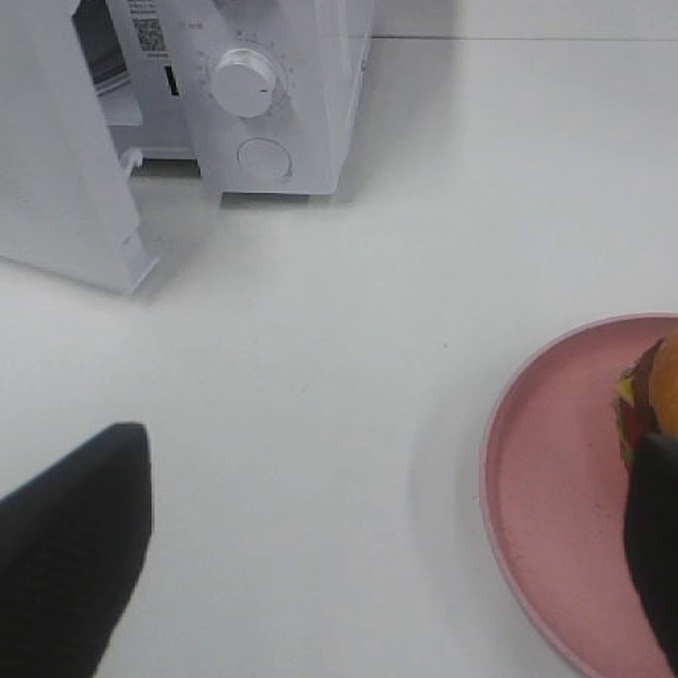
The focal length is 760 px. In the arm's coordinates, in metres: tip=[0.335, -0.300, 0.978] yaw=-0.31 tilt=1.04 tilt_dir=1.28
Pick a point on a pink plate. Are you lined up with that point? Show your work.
Pink plate: at (550, 466)
Going straight down, the gripper lands: below the picture
Error right in the picture ≈ 0.076 m
Error up in the picture ≈ 0.114 m
Picture right, in the arm's axes = (cos(yaw), sin(yaw)) = (cos(-0.31), sin(-0.31)) = (0.952, -0.305)
Picture up, in the arm's axes = (-sin(yaw), cos(yaw)) = (0.305, 0.952)
Move = error right * picture right + error up * picture up = 0.076 * (0.952, -0.305) + 0.114 * (0.305, 0.952) = (0.107, 0.085) m
Target = tip + move = (0.335, -0.300) + (0.107, 0.085) = (0.442, -0.215) m
Length of the move = sqrt(0.107^2 + 0.085^2) = 0.137 m
Lined up (within 0.02 m)? 0.137 >= 0.02, so no
